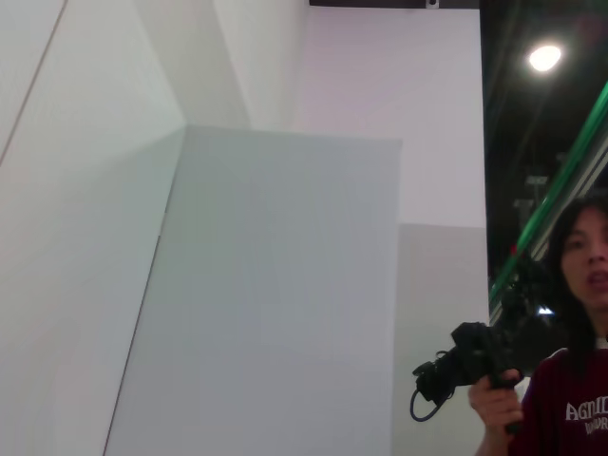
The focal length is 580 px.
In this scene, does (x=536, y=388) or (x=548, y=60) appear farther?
(x=548, y=60)

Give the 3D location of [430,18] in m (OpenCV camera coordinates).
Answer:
(0.530, -0.846, 2.323)

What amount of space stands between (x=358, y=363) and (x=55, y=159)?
456 mm

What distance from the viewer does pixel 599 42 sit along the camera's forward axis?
3363 mm

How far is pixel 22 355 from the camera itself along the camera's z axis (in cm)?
57.8

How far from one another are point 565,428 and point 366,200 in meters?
0.548

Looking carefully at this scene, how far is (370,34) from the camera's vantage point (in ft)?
7.525

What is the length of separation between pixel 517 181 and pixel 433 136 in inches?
105.72

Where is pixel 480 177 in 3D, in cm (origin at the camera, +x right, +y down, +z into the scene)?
(61.1, -18.0, 194.6)

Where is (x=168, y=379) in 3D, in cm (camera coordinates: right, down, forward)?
(-17.4, 20.2, 78.7)

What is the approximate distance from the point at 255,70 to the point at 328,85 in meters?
0.734

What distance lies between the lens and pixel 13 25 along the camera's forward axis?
533 mm

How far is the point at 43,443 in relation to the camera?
61.8 cm

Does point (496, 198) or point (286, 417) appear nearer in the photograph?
point (286, 417)

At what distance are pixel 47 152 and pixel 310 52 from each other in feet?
5.877

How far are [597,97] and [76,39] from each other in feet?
12.324

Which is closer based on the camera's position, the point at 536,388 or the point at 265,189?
the point at 265,189

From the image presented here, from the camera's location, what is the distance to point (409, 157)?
1.999 metres

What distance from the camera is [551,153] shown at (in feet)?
13.622

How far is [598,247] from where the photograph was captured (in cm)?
101.0

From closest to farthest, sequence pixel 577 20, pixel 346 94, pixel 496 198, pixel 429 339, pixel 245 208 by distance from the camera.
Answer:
pixel 245 208 → pixel 429 339 → pixel 346 94 → pixel 577 20 → pixel 496 198

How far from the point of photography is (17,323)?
566mm

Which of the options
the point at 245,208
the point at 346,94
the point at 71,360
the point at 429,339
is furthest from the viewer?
the point at 346,94
